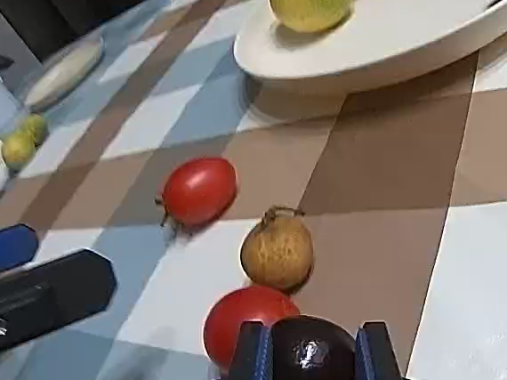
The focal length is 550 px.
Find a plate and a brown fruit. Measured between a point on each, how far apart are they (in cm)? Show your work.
Plate: pixel (425, 20), depth ≈ 27.6 cm
Brown fruit: pixel (277, 253), depth ≈ 18.0 cm
Gap in the image plane ≈ 13.6 cm
Depth gap = 27.6 - 18.0 = 9.6 cm
Total distance = √(gap in the image plane² + depth gap²) = √(13.6² + 9.6²) = 16.6 cm
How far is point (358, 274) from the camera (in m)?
0.184
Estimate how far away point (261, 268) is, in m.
0.181
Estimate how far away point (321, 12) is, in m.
0.301
